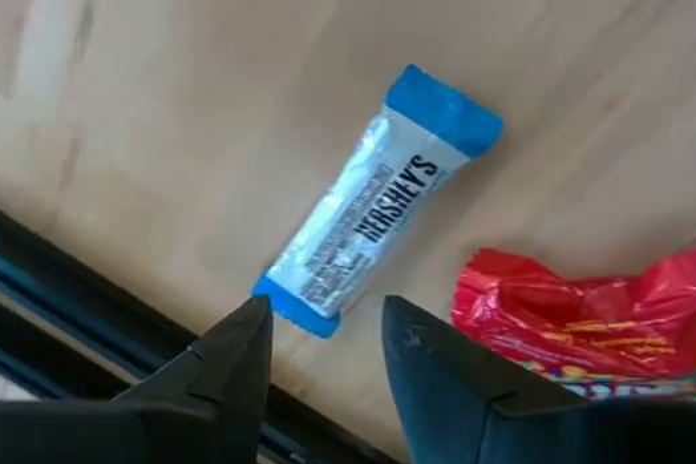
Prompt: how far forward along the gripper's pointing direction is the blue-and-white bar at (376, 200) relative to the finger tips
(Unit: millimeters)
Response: 30 mm.

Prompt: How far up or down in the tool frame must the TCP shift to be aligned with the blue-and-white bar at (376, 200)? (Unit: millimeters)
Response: 23 mm up.

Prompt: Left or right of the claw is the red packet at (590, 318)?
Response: Right.

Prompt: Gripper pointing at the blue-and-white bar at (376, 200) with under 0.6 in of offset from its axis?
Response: No.

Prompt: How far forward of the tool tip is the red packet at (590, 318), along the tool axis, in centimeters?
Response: 1.3 cm.

